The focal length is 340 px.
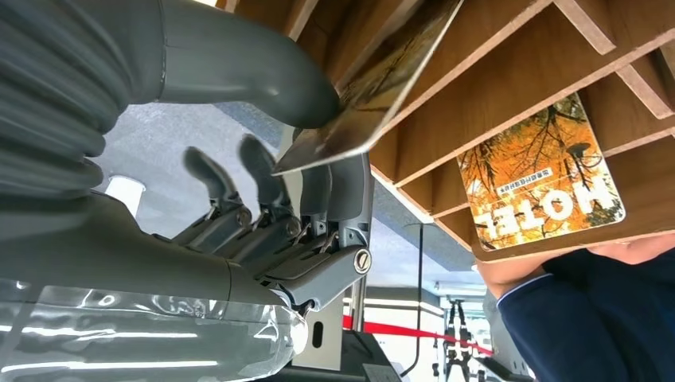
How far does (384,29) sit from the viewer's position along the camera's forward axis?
0.331ft
